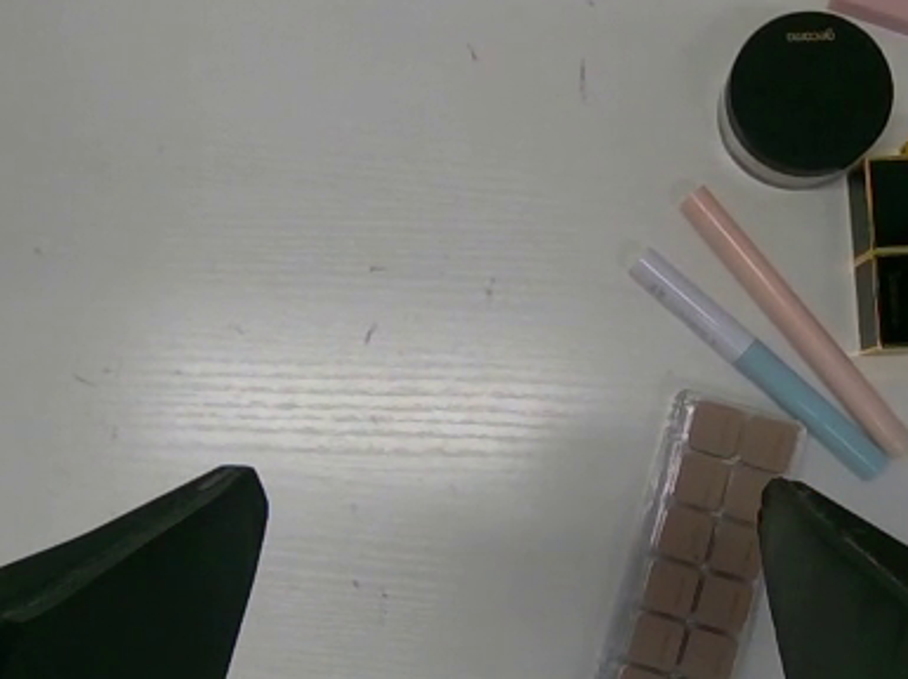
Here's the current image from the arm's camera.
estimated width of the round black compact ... 6.0 centimetres
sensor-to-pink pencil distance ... 36.5 centimetres
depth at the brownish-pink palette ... 34.9 centimetres
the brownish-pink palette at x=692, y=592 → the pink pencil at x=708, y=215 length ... 14.6 centimetres
